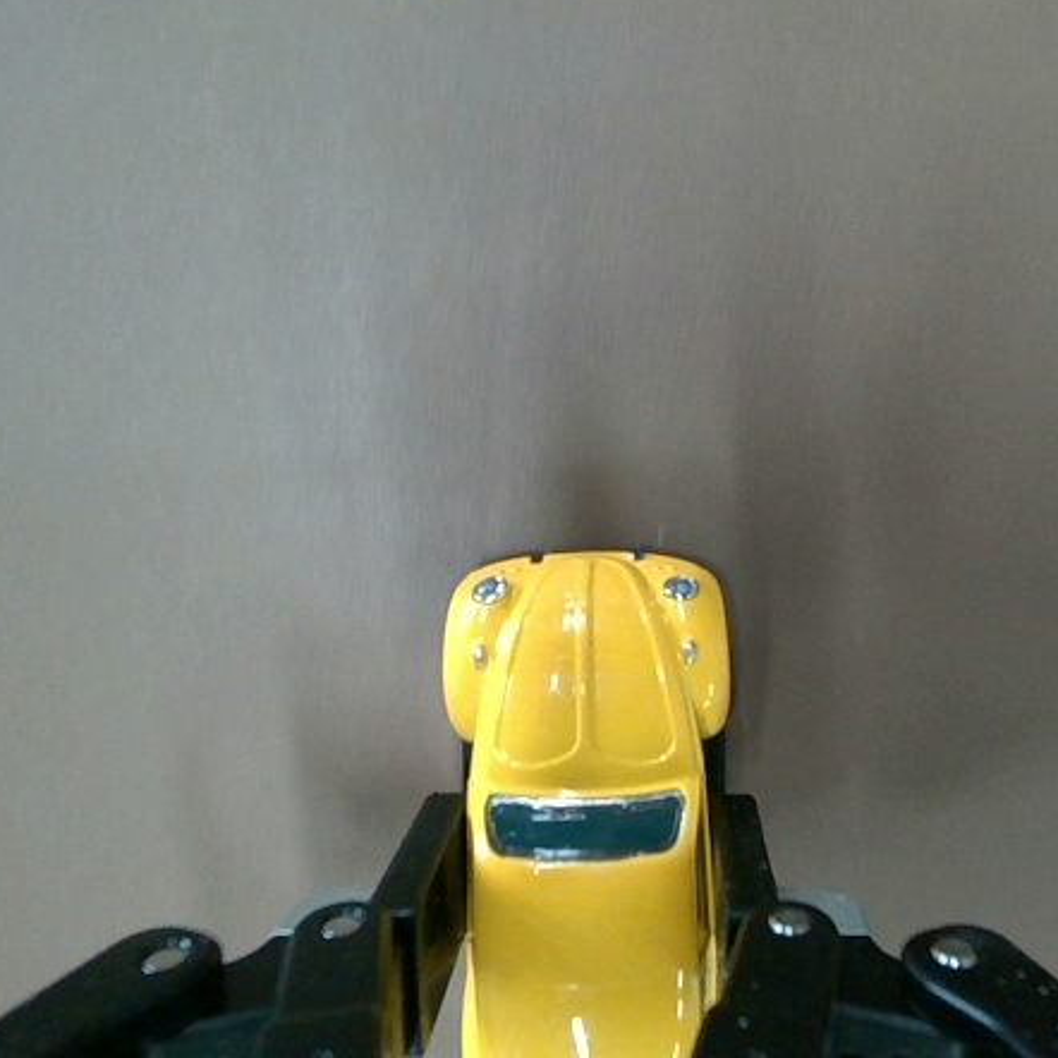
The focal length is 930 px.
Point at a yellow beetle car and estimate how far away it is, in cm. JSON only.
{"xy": [582, 657], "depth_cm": 14.3}
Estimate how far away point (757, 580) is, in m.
0.165
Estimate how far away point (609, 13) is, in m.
0.158
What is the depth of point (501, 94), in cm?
15.8
